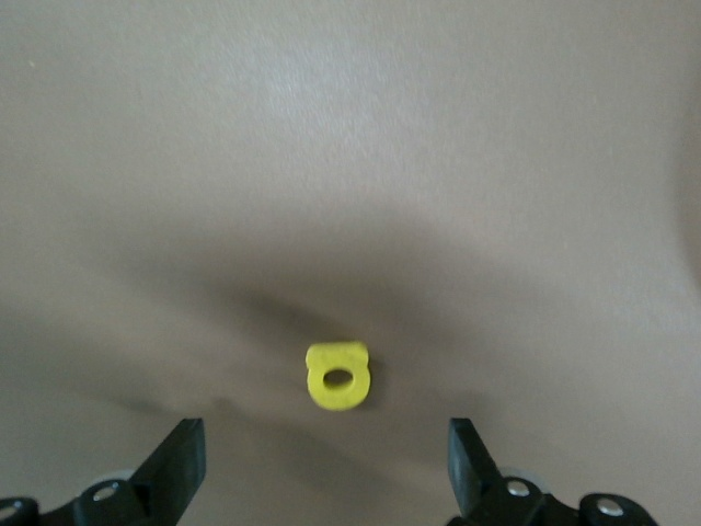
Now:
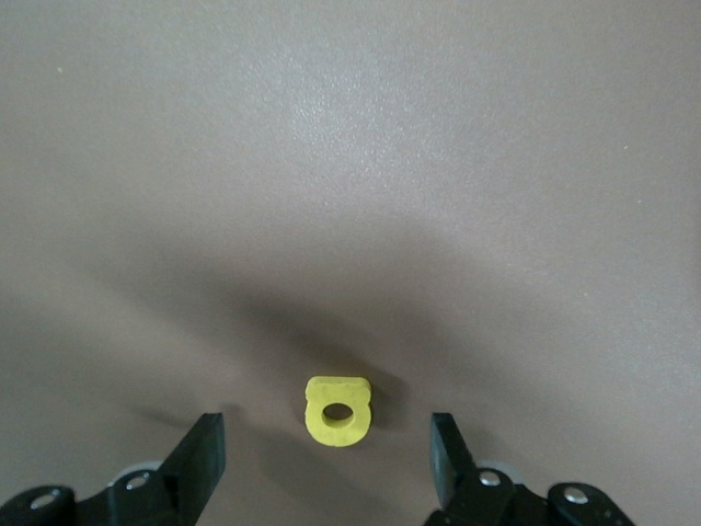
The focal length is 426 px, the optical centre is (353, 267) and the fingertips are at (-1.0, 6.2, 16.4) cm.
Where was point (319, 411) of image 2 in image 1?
[320, 378]
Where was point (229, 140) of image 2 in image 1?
[209, 123]
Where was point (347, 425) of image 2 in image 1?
[348, 388]
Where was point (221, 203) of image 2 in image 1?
[207, 185]
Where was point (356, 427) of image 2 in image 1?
[357, 390]
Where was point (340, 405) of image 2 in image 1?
[340, 371]
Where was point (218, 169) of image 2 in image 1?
[201, 152]
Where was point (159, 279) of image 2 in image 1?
[152, 266]
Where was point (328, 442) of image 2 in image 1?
[331, 406]
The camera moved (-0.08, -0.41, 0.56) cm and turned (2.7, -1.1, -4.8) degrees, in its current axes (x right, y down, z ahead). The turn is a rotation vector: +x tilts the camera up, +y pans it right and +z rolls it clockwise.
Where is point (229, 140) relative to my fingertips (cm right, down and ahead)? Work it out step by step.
Same point in image 1: (209, 123)
Lens distortion: small
Without the rotation = (209, 123) rotated by (-2.7, 1.1, 4.8) degrees = (232, 135)
Disparity in y = 135 − 140 = -5 px, too small to triangulate
Depth by eye ≈ 15.0 cm
Right of the camera = (x − centre x) × depth / focal length = (229 − 353) × 15.0 / 426 = -4.4 cm
Down from the camera = (y − centre y) × depth / focal length = (140 − 267) × 15.0 / 426 = -4.5 cm
Offset = (right, down, depth) − fingertips = (-4.4, -4.5, 15.0) − (-1.0, 6.2, 16.4) = (-3.4, -10.7, -1.4) cm
Between the fingers? no
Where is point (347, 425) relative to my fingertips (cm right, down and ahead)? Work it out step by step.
Same point in image 1: (348, 388)
Lens distortion: small
Without the rotation = (348, 388) rotated by (-2.7, 1.1, 4.8) degrees = (345, 409)
Disparity in y = 409 − 425 = -16 px
Pixels from centre = 409 − 267 = 142 px
Depth = (focal length × move down − pixels from centre × move ahead) / disparity = (426 × (-0.41) − 142 × 0.56) / (-16) = (-174.66 − 79.52) / (-16) = -254.18 / (-16) = 15.9 cm
Right of the camera = (x − centre x) × depth / focal length = (347 − 353) × 15.9 / 426 = -0.2 cm
Down from the camera = (y − centre y) × depth / focal length = (425 − 267) × 15.9 / 426 = 5.9 cm
Offset = (right, down, depth) − fingertips = (-0.2, 5.9, 15.9) − (-1.0, 6.2, 16.4) = (0.8, -0.3, -0.5) cm
Between the fingers? yes
